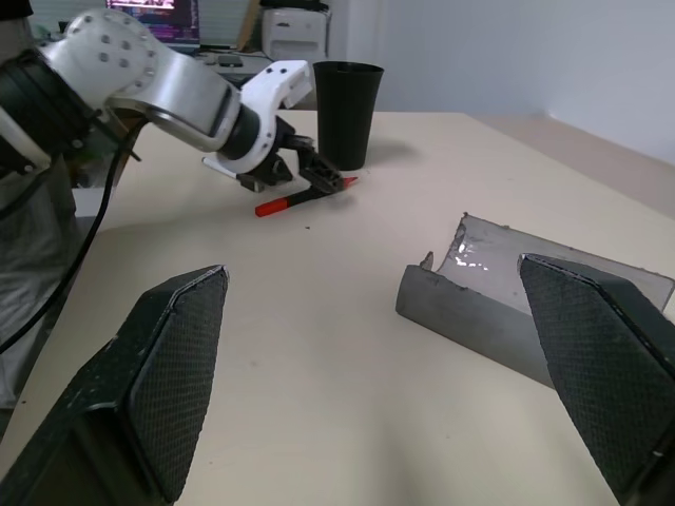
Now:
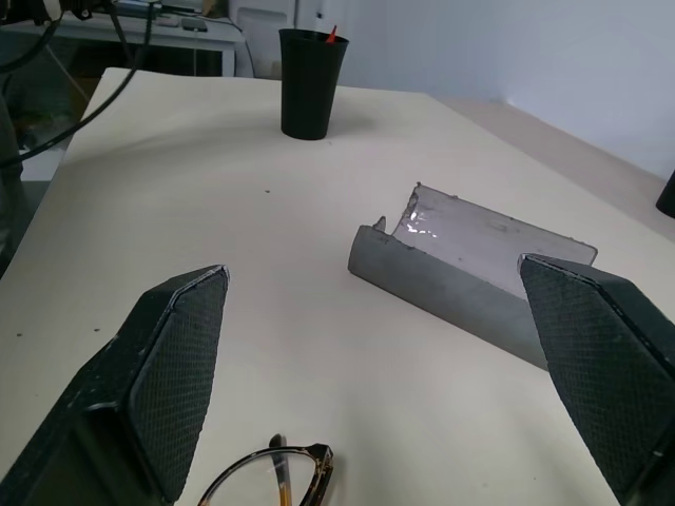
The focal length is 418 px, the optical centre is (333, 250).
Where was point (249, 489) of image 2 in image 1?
out of view
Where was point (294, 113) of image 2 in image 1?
[331, 144]
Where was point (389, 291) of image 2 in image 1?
[442, 334]
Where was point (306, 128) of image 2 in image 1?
[344, 158]
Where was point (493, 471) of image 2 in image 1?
out of view
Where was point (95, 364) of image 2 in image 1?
on the gripper
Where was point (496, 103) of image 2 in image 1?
[537, 118]
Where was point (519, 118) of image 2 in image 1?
[564, 132]
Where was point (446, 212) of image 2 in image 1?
[497, 244]
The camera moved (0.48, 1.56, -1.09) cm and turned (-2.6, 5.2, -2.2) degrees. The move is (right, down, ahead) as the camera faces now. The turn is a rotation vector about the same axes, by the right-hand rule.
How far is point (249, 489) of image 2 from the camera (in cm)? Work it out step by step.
Same point in image 1: out of view, so can't triangulate
Depth by eye ≈ 16.6 cm
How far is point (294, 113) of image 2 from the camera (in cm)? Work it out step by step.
Same point in image 1: (331, 144)
Lens distortion: small
Without the rotation = (331, 144) rotated by (2.6, -5.2, 2.2) degrees = (297, 122)
Parallax in y = 122 - 113 = 9 px, too small to triangulate
Depth by eye ≈ 49.1 cm
